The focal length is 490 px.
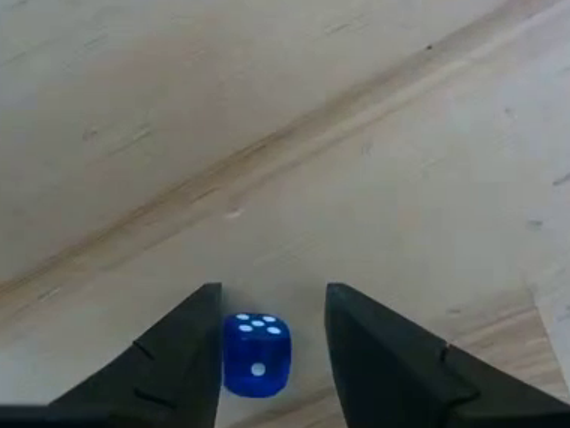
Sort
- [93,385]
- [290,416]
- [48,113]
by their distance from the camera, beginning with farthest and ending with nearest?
1. [290,416]
2. [48,113]
3. [93,385]

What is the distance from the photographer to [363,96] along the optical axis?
0.105m

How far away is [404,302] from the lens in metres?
0.117

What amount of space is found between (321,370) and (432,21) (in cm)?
8.1

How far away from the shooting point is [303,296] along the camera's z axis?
0.367ft

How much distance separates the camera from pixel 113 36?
0.303 ft

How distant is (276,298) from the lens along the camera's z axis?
4.36 inches

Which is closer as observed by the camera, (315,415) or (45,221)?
(45,221)

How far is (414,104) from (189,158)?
0.162 feet

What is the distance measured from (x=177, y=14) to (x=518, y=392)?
0.085 metres

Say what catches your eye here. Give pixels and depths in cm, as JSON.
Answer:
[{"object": "small blue die", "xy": [257, 358], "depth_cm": 10.2}]

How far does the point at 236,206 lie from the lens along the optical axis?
104mm

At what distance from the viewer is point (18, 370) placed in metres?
0.102

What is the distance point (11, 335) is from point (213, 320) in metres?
0.050

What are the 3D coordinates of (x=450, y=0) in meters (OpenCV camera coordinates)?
(0.034, -0.044, 0.104)

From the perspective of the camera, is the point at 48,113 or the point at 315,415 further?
the point at 315,415

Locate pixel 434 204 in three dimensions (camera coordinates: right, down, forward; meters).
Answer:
(0.033, -0.002, 0.113)

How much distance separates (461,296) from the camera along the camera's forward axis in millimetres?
120
